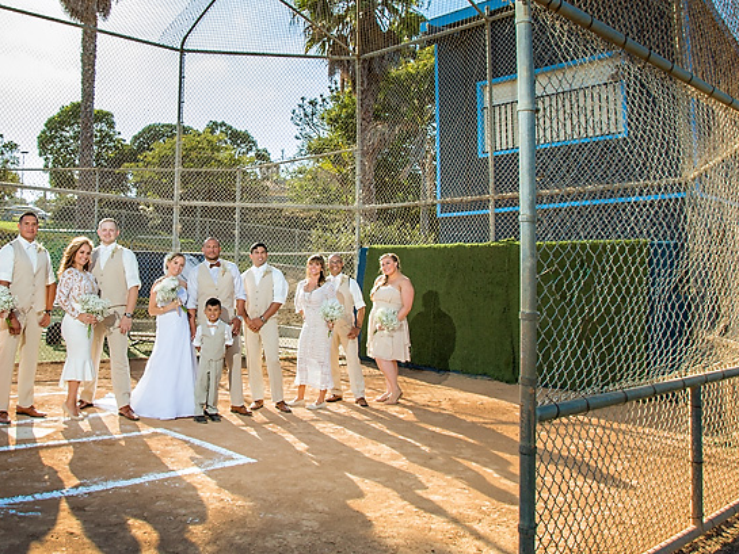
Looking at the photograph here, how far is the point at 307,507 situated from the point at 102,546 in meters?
1.31

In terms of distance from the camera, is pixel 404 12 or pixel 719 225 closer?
pixel 719 225

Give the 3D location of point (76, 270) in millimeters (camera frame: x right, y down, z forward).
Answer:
(-3122, -73, 6281)

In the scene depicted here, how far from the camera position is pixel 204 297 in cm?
700

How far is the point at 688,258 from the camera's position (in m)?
5.11

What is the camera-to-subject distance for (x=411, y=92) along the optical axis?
78.2 feet

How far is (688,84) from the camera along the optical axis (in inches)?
150

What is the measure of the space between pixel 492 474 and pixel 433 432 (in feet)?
4.47

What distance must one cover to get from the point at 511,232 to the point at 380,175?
7163 millimetres

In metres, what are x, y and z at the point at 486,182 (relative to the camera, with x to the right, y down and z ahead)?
(2.19, -1.82, 11.69)

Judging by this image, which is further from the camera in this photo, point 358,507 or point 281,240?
point 281,240

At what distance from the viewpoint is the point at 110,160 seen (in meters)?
11.4

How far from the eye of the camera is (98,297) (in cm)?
624

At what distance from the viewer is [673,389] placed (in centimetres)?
334

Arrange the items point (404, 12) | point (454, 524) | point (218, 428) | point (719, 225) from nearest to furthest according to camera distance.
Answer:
point (454, 524) < point (719, 225) < point (218, 428) < point (404, 12)

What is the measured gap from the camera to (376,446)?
19.2 feet

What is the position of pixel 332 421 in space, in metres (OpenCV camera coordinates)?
(-0.42, 1.59, 6.84)

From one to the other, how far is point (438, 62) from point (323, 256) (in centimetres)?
592

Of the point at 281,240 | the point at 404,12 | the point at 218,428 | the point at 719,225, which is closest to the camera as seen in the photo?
the point at 719,225

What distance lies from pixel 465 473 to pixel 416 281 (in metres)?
5.69

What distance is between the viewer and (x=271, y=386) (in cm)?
747

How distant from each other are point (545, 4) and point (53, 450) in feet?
16.6

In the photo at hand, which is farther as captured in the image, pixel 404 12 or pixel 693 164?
pixel 404 12
